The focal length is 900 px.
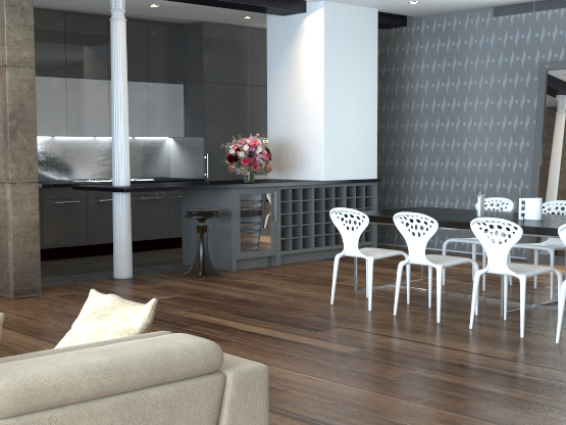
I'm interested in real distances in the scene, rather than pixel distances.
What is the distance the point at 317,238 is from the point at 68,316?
4.16 meters

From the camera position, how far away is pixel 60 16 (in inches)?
438

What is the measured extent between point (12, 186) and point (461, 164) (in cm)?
570

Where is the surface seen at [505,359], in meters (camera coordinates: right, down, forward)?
(1.40, 0.92, 5.64)

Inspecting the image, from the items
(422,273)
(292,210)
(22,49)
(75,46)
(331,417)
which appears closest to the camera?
(331,417)

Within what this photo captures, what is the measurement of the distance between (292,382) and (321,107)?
5822 mm

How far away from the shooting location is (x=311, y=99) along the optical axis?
10616 mm

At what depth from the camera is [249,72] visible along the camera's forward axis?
1263 cm

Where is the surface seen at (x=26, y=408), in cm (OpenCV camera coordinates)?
(-71, 54, 250)

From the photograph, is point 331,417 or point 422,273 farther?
point 422,273

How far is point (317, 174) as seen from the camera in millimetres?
10600

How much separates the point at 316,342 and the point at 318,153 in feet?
15.4

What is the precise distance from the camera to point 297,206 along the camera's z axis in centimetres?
1044

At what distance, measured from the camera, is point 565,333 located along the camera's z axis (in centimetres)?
641

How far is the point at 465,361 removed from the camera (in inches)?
220

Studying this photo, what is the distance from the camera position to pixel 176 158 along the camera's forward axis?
1264 centimetres

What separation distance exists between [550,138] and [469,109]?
1244mm

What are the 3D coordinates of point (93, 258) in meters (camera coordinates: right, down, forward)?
(-2.27, 0.56, 10.88)

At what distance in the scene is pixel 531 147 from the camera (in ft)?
34.6

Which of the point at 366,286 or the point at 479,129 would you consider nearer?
the point at 366,286

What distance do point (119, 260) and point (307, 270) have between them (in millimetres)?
2013

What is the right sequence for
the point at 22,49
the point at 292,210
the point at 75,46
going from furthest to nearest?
1. the point at 75,46
2. the point at 292,210
3. the point at 22,49

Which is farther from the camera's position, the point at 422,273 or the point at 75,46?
the point at 75,46
